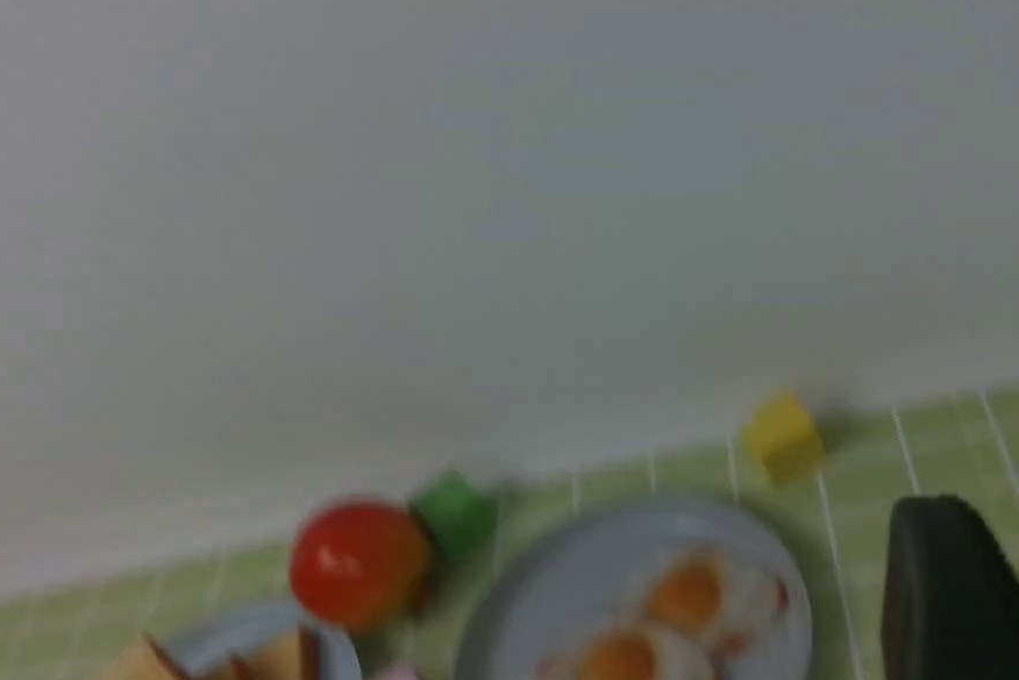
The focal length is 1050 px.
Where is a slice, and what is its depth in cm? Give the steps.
Location: (284, 664)
Endpoints: (253, 675), (319, 673)
Size in pixels = sqrt((319 - 253)**2 + (675 - 673)**2) = 66 px
Physical size ~ 3.7 cm
Depth = focal length * physical size / size in pixels = 1050 * 3.7 / 66 = 58.9 cm
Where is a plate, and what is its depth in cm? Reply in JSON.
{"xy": [563, 590], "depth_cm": 60.2}
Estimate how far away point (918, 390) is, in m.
0.63
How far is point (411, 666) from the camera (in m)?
0.57
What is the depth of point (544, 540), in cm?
61.0
